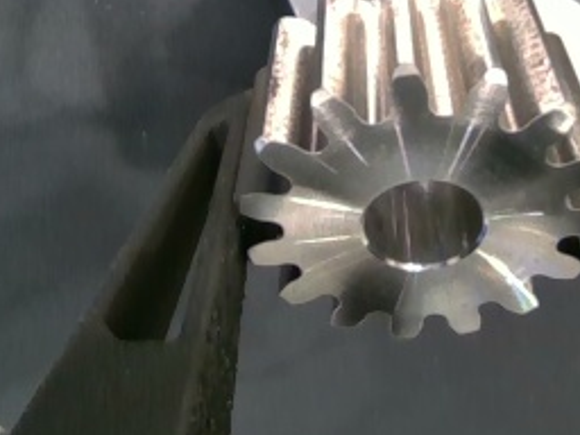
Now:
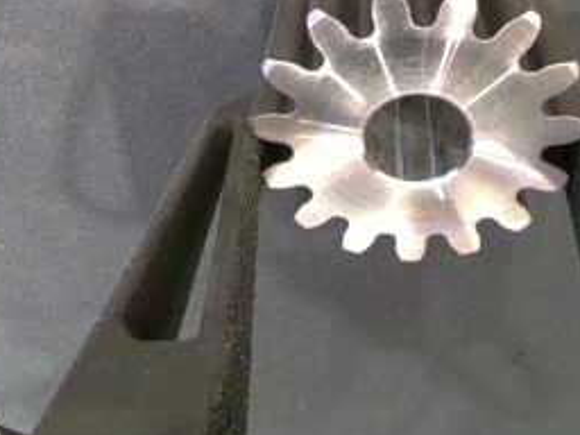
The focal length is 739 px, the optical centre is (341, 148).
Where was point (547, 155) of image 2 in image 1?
on the gripper
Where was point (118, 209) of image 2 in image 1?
[328, 403]
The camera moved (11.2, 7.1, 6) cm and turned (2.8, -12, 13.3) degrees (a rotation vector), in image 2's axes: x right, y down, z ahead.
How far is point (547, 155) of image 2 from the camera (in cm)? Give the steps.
In image 1: it moves with the camera, so can't triangulate
Depth by eye ≈ 10.7 cm
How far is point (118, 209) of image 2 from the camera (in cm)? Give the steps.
In image 1: (328, 403)
Lens distortion: small
Without the rotation = (328, 403) rotated by (-2.8, 12, -13.3) degrees = (551, 429)
Parallax in x = 551 - 118 = 433 px
Pixels from centre = 551 - 341 = 210 px
Depth = (focal length · move right - pixels from centre · move ahead) / parallax = (739 · 11.2 - 210 · 6) / 433 = (8276.8 - 1260) / 433 = 7016.8 / 433 = 16.2 cm
